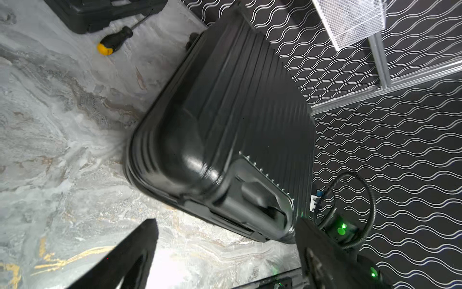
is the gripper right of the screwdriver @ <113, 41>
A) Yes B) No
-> A)
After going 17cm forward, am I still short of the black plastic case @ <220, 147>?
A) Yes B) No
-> B)
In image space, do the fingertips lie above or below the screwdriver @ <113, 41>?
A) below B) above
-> A)
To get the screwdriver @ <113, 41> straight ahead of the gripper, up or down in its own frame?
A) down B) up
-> B)
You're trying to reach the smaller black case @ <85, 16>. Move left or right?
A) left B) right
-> A)
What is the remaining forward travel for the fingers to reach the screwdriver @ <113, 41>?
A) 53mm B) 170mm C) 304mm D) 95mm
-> C)
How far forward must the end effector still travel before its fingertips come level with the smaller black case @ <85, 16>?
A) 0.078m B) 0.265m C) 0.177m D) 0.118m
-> B)
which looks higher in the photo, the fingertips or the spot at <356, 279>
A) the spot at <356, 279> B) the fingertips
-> B)
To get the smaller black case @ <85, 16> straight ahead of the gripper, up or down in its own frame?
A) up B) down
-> A)
